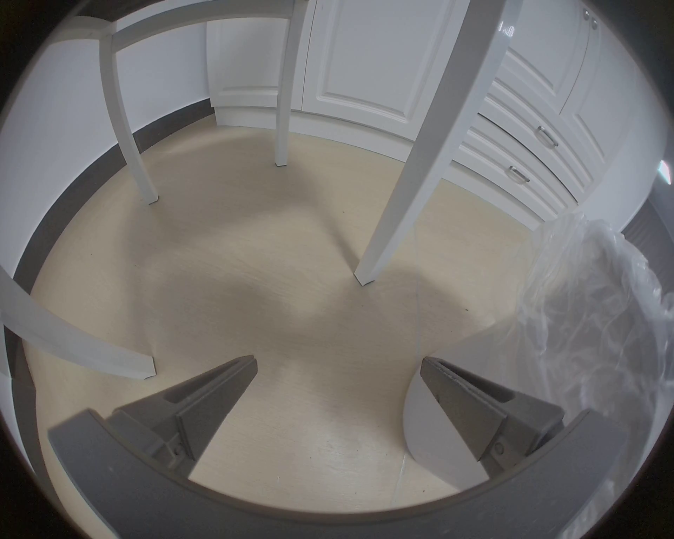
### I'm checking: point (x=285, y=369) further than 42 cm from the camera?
Nope.

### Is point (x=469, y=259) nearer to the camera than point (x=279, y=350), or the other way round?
Point (x=279, y=350).

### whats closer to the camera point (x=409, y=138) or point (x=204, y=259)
Point (x=204, y=259).

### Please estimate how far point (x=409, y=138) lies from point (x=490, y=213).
Roughly 39.9 cm.

